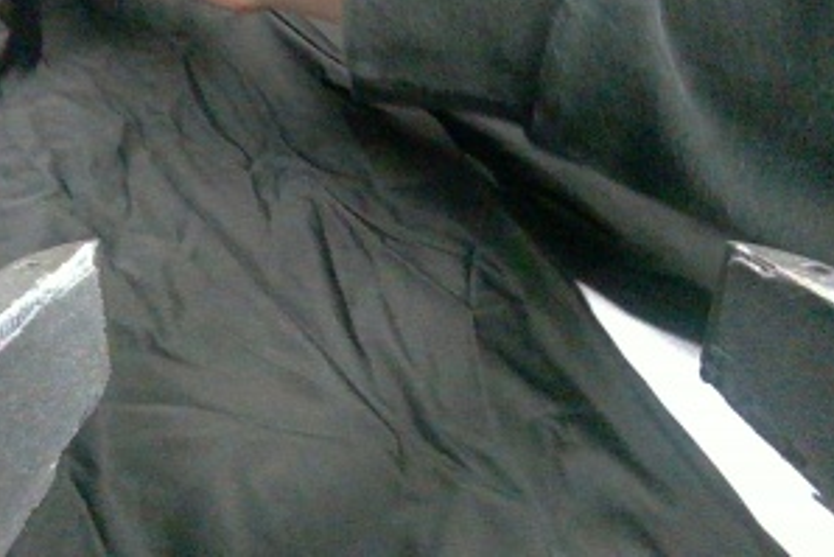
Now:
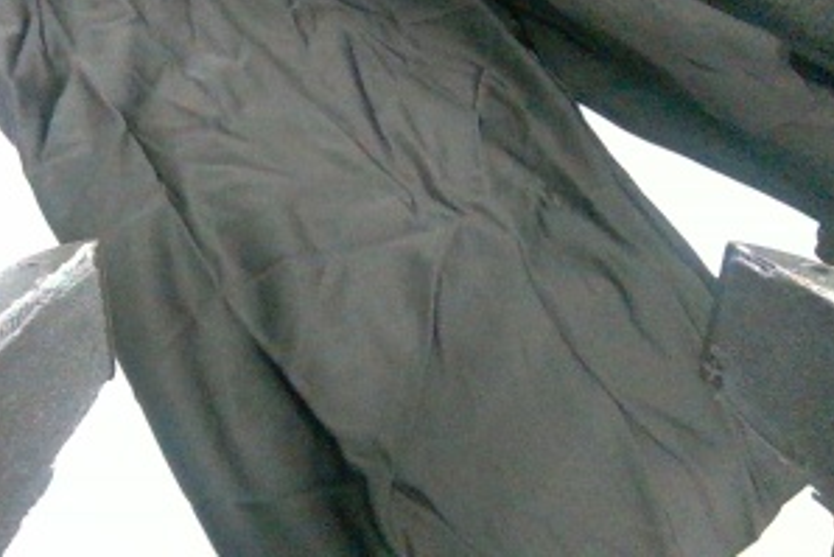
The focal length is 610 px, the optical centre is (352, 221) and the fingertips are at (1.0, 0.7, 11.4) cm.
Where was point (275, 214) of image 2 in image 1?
[219, 484]
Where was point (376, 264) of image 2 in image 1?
out of view
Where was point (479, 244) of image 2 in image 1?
[489, 523]
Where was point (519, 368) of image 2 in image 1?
out of view
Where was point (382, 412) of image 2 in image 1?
out of view
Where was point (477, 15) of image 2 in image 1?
[464, 182]
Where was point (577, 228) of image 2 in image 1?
[602, 473]
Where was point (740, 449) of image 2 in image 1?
out of view
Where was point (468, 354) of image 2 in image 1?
out of view
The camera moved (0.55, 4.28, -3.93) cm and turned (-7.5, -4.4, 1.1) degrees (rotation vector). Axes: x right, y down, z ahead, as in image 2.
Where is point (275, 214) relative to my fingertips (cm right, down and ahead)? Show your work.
Match in image 1: (219, 484)
Lens distortion: small
Without the rotation = (219, 484) rotated by (7.5, 4.4, -1.1) degrees = (276, 393)
Disparity in y = 393 - 214 = 179 px
Pixels from centre = 393 - 221 = 172 px
Depth = (focal length · move down - pixels from centre · move ahead) / disparity = (610 · 4.28 - 172 · (-3.93)) / 179 = (2610.8 - (-675.96)) / 179 = 3286.76 / 179 = 18.4 cm
Right of the camera = (x - centre x) · depth / focal length = (275 - 352) · 18.4 / 610 = -2.3 cm
Down from the camera = (y - centre y) · depth / focal length = (214 - 221) · 18.4 / 610 = -0.2 cm
From the fingertips = (right, down, depth) - fingertips = (-2.3, -0.2, 18.4) - (1.0, 0.7, 11.4) = (-3.3, -0.9, 7.0) cm
Between the fingers? no
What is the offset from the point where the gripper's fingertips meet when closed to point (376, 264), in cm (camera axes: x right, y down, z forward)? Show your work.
Match in image 1: out of view, so can't triangulate
Estimated depth ≈ 17.8 cm
Right of the camera = (x - centre x) · depth / focal length = (376 - 352) · 17.8 / 610 = 0.7 cm
Down from the camera = (y - centre y) · depth / focal length = (264 - 221) · 17.8 / 610 = 1.3 cm
From the fingertips = (right, down, depth) - fingertips = (0.7, 1.3, 17.8) - (1.0, 0.7, 11.4) = (-0.3, 0.6, 6.4) cm
Between the fingers? no
